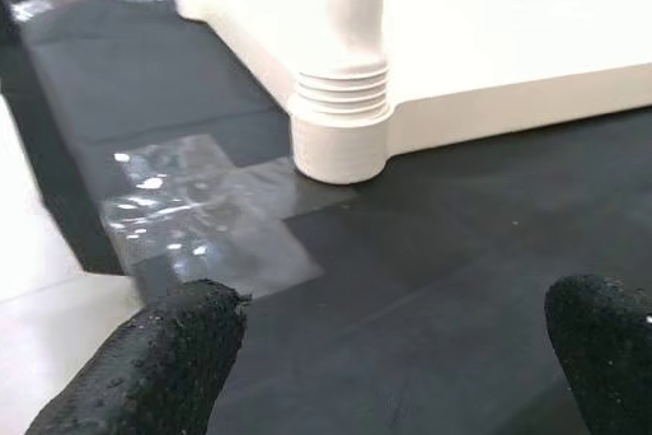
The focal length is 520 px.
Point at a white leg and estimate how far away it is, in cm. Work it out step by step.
Pixel: (339, 103)
Opposite edges: (300, 66), (387, 66)
Size in the image = 387 − 300 = 87 px
Actual size ≈ 4.3 cm
Depth = focal length × actual size ÷ size in the image = 520 × 4.3 ÷ 87 = 25.7 cm
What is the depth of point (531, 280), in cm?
23.1
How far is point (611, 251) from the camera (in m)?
0.249
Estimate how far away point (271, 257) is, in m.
0.232
